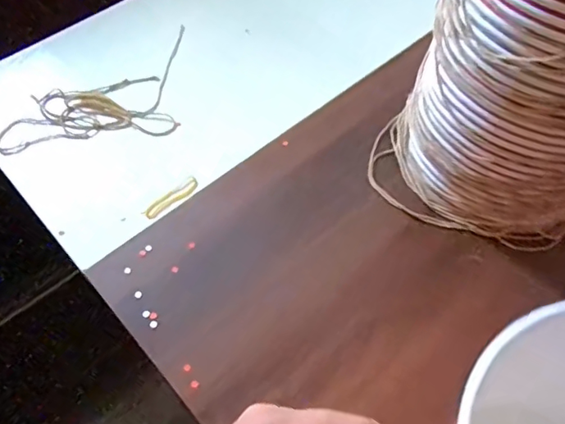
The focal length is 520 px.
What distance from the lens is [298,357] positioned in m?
0.379

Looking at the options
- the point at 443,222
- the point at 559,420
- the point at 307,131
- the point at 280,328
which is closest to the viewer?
the point at 559,420

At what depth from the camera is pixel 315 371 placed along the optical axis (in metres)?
0.373

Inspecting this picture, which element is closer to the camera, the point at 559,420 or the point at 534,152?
the point at 559,420

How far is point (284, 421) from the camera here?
19.8cm

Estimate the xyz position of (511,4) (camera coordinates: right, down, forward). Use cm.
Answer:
(13.1, -12.0, 30.3)

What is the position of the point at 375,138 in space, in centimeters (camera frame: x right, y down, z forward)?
(8.7, -6.9, 48.7)

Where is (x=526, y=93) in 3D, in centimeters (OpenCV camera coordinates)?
(15.0, -7.4, 32.7)

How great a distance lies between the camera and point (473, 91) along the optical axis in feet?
1.176

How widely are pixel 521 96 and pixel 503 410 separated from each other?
19.1 centimetres

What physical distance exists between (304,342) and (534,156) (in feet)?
0.681

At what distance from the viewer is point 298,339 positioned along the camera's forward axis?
0.389 metres

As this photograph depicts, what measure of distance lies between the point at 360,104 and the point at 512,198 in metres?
0.177

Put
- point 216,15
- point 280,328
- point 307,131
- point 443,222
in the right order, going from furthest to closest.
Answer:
1. point 216,15
2. point 307,131
3. point 443,222
4. point 280,328

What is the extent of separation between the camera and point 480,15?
0.326 meters

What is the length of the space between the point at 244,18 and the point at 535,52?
50.6 centimetres

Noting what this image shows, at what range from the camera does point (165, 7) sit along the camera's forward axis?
0.643 m

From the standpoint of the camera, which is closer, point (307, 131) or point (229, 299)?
point (229, 299)

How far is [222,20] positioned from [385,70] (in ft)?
0.943

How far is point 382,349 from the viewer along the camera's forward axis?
383 millimetres

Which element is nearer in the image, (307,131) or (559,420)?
(559,420)

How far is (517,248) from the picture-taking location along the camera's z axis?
42.9 cm

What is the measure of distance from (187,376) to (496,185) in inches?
10.38
